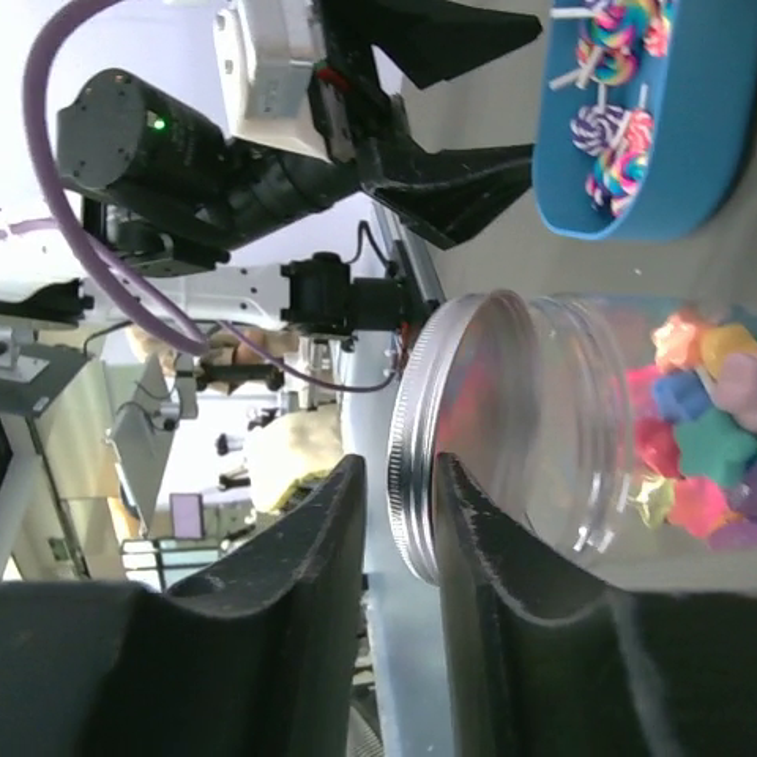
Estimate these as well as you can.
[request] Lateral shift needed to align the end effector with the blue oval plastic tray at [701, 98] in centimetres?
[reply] Right by 10.2 cm
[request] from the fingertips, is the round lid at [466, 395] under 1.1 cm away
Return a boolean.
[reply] False
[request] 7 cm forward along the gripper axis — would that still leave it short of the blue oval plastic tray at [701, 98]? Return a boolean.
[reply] True
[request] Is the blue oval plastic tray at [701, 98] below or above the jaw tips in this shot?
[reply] Above
